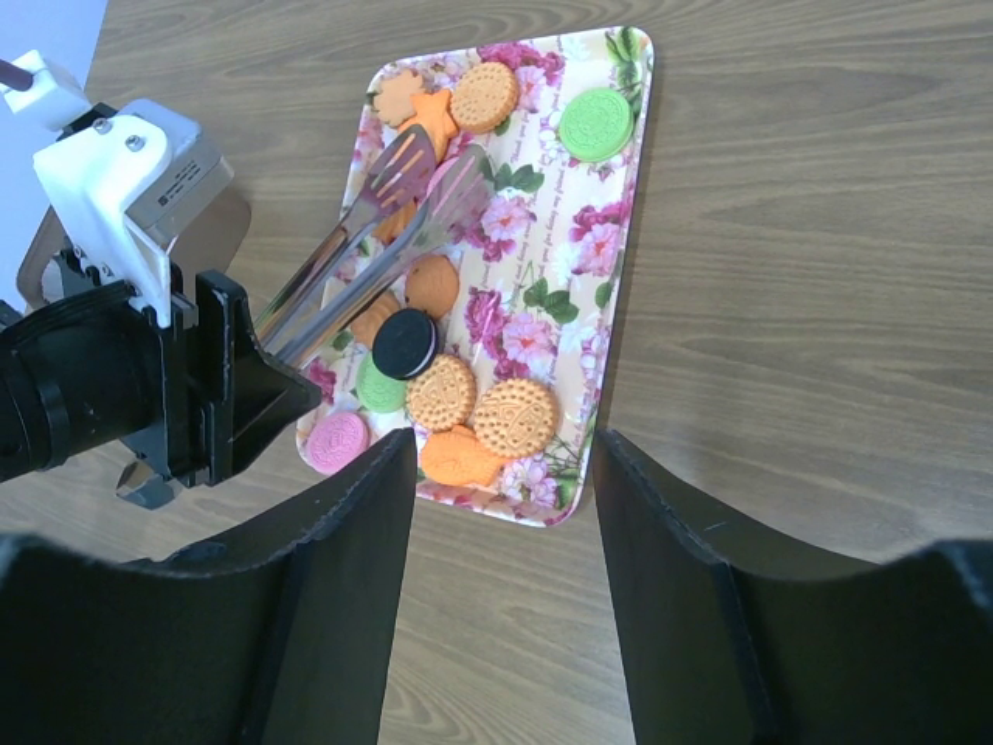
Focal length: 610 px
In the camera's view, which direction should the gripper travel to get farther from the pink cookie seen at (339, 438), right or left? Return JSON.

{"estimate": "right"}

Suppose a fan blew on the pink cookie from the side that faces away from the centre of the picture. Which way would it get pushed, left or right? Return JSON.

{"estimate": "right"}

